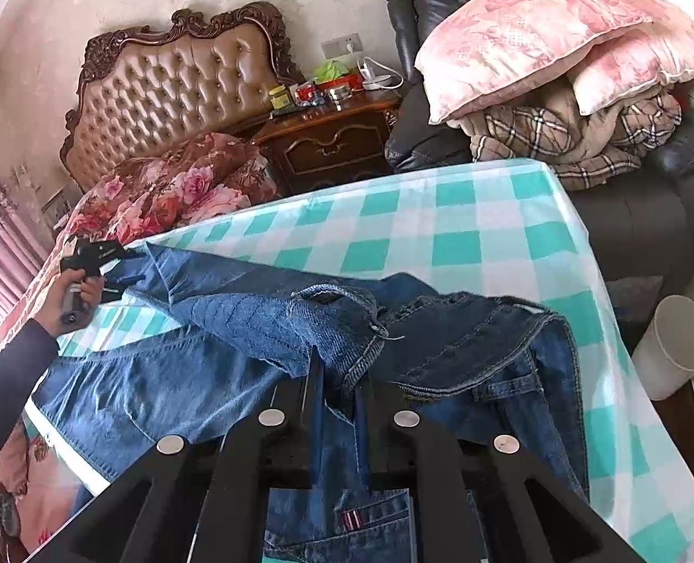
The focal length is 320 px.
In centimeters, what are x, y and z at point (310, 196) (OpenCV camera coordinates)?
(-6.4, -15.2, 56.4)

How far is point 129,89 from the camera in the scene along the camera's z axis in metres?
1.30

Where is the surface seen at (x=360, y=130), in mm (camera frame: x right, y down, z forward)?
(48, -519, 1029)

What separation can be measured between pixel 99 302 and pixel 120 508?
0.53 metres

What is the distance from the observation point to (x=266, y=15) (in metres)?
1.01

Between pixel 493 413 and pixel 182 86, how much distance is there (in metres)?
1.82

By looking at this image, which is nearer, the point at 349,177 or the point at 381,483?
the point at 381,483

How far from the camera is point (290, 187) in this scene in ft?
4.08

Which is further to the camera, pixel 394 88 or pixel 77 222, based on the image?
pixel 77 222

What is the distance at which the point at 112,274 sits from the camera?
52.5 centimetres

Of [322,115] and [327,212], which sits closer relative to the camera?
[327,212]

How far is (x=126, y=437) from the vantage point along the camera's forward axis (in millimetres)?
312

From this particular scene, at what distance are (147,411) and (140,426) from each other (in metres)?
0.02

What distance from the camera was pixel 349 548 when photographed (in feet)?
0.57

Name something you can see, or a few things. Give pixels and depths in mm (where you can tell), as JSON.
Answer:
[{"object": "white bin", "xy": [679, 342]}, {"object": "waistband", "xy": [480, 342]}, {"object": "tufted headboard", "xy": [176, 81], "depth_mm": 1270}, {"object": "wooden nightstand", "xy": [333, 144], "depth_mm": 1074}, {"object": "dark armchair", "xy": [648, 180]}, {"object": "teal-and-white checked cloth", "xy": [464, 233], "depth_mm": 365}]

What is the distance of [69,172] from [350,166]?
96.62 inches

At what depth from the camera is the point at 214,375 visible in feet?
1.12

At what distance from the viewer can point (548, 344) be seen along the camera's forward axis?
219 millimetres
